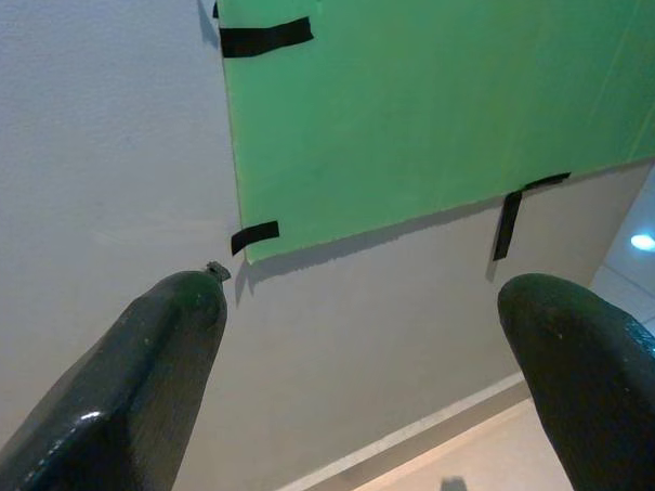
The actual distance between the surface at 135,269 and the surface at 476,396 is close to 68.7 centimetres.
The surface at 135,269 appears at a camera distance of 35.9 centimetres.
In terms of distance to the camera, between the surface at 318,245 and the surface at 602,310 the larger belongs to the surface at 318,245.
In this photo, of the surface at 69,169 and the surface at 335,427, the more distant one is the surface at 335,427.
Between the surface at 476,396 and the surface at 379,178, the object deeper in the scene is the surface at 476,396.
